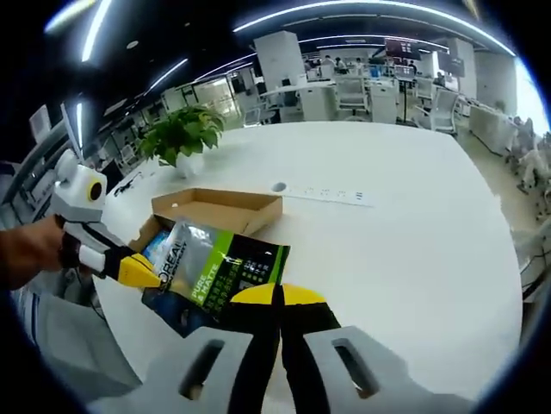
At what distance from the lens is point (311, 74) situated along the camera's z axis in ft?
13.969

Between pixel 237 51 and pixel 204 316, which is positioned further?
pixel 237 51

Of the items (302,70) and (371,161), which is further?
(302,70)

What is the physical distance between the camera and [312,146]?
65.4 centimetres

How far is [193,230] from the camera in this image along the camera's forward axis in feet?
0.586

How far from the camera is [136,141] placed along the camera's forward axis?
16.132 feet

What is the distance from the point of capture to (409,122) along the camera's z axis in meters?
2.307

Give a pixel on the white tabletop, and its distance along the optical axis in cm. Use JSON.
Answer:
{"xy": [396, 224], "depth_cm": 30.9}

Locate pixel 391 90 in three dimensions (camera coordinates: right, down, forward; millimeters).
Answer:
(1713, -1684, 1912)

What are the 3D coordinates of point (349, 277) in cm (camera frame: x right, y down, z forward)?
(11.9, 12.0, 26.3)

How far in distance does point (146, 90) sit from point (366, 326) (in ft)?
24.027

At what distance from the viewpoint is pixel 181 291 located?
147 millimetres

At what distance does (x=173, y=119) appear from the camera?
547 mm

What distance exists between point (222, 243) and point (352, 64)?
20.081 ft

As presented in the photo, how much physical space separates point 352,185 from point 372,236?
0.165m

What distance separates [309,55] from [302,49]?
13.12 inches

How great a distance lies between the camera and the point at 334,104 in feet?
9.352

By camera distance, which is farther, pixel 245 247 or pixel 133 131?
pixel 133 131
